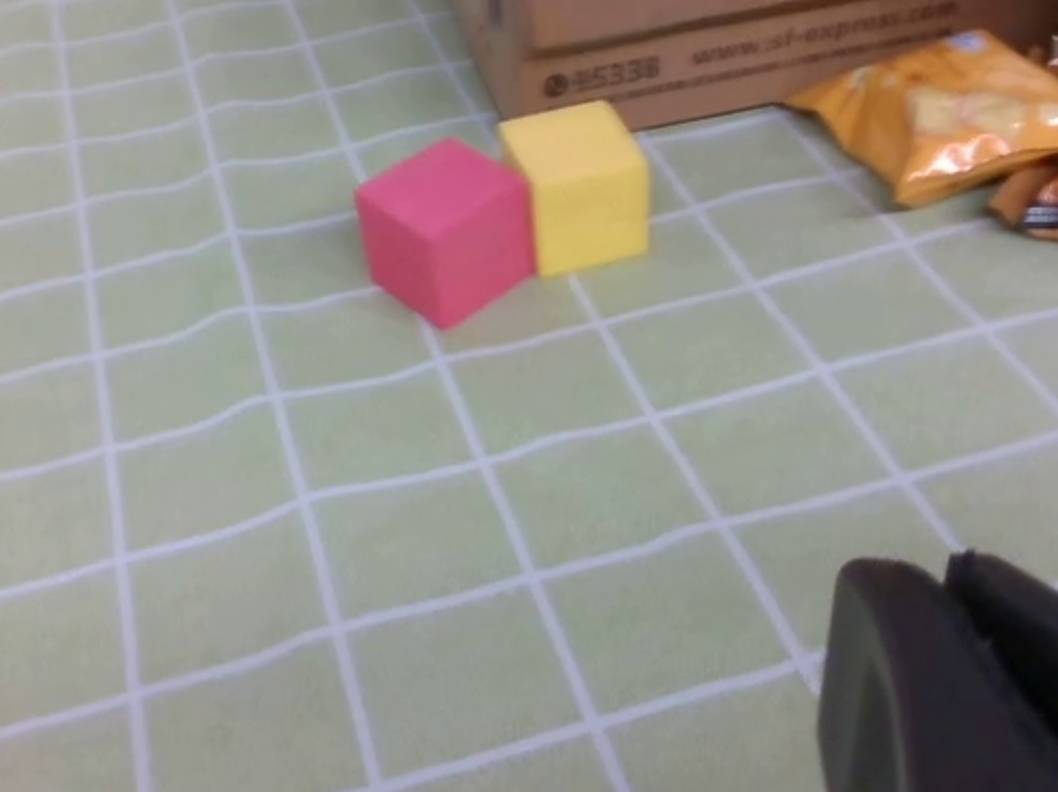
Question: Reading across the image the way English is read, which one comes later, the small snack packet @ column 956, row 114 or the yellow block @ column 579, row 158?
Options: the yellow block | the small snack packet
Answer: the small snack packet

Question: Hit the small snack packet @ column 956, row 114 sideways toward the farthest side edge of the frame. Which way is that, left or right?
Options: left | right
Answer: left

